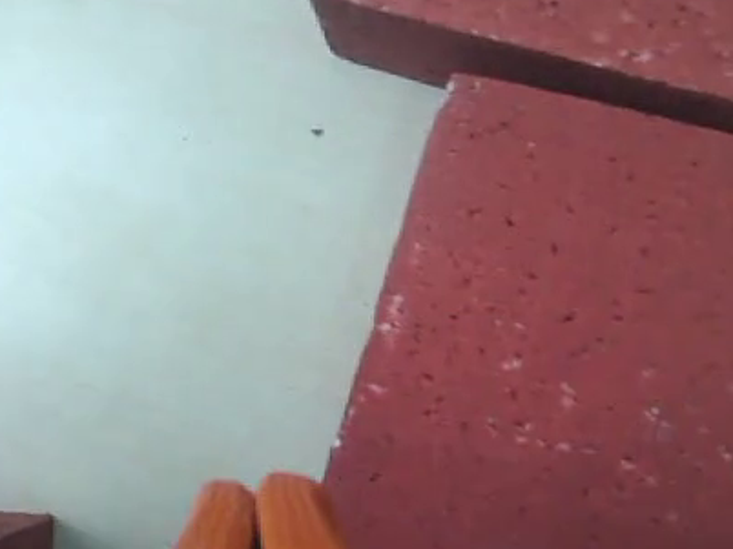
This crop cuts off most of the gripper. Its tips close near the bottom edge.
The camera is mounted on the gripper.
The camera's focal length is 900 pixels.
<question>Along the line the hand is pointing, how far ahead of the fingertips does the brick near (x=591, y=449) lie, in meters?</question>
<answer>0.078</answer>
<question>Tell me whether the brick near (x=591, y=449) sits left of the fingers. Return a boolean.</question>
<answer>False</answer>
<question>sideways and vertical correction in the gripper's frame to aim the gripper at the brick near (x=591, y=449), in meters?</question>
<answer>right 0.076 and down 0.030</answer>
